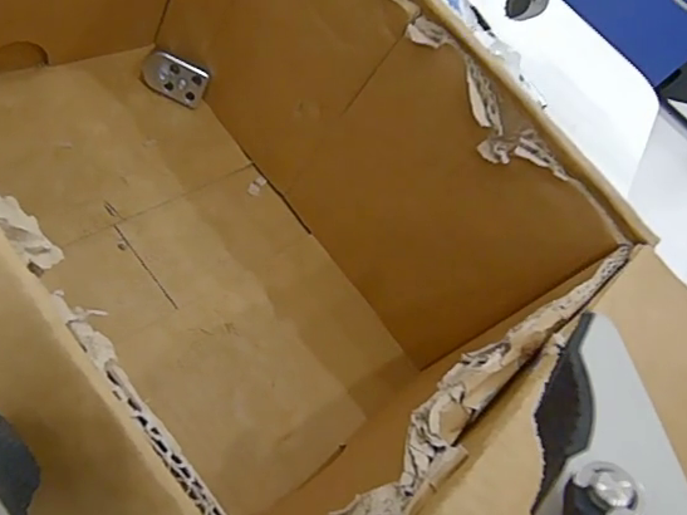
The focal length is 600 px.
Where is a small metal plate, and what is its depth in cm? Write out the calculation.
Location: (177, 78)
Opposite edges: (144, 64), (205, 92)
Size in pixels = sqrt((205 - 144)**2 + (92 - 64)**2) = 67 px
True size ~ 4.6 cm
Depth = focal length * true size / size in pixels = 600 * 4.6 / 67 = 41.2 cm
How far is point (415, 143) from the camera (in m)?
0.34
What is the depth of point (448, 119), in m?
0.32
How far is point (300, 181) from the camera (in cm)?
39.8
